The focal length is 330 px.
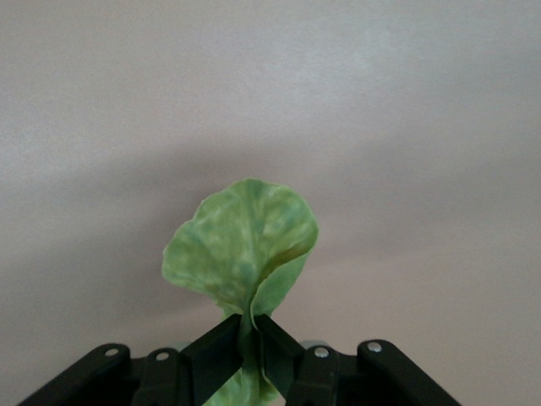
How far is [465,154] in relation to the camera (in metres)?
0.289

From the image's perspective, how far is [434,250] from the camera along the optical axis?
315mm

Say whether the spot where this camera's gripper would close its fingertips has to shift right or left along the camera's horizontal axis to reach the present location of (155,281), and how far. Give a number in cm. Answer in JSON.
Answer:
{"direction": "left", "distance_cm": 10.0}

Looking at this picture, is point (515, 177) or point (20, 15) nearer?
point (20, 15)

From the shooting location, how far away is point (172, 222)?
295mm

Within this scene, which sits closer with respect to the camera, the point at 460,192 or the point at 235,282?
the point at 235,282

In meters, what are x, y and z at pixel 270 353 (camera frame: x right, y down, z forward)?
(-0.001, 0.053, 0.116)

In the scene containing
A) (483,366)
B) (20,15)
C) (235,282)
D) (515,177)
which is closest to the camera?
(235,282)

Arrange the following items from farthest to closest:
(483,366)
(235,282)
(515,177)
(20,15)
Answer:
(483,366)
(515,177)
(20,15)
(235,282)

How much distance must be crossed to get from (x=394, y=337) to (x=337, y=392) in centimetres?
27.8

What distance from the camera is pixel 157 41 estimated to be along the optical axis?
0.253 m

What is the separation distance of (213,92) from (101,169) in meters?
0.117

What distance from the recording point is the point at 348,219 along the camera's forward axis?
0.990ft

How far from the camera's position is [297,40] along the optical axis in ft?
0.844

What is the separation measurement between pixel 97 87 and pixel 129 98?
2.6 cm

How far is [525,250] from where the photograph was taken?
31.7 cm

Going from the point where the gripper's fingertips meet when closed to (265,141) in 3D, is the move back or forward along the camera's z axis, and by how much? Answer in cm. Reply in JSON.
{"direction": "forward", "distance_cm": 11.6}

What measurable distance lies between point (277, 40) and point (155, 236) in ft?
0.648

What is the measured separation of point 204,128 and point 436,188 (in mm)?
214

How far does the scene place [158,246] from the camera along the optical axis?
299 millimetres

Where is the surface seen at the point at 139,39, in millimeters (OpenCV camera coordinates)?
(-103, -128, 253)

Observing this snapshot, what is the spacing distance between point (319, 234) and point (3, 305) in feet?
1.015

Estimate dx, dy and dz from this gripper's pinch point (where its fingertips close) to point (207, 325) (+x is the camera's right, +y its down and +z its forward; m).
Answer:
(-0.054, 0.060, 0.160)

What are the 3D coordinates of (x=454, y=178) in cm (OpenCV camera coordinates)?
(16.5, -2.4, 29.5)

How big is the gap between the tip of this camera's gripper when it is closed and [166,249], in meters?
0.058

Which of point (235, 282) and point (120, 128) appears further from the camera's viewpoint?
point (120, 128)

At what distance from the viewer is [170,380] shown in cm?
9.6
